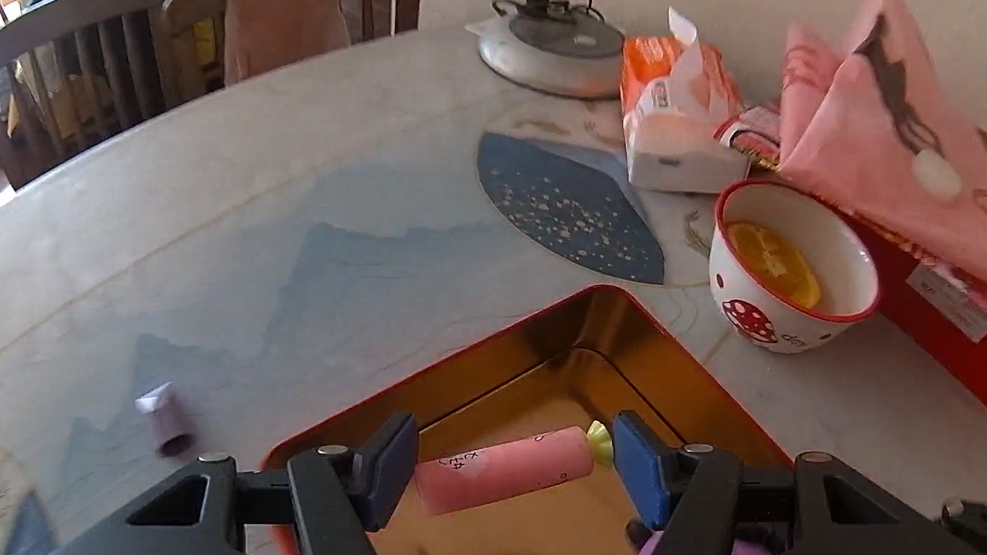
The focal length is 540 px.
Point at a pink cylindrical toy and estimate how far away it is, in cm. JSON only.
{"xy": [503, 469], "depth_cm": 14.9}
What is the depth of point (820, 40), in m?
0.376
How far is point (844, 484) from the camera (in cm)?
7.9
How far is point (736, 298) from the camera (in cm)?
28.8
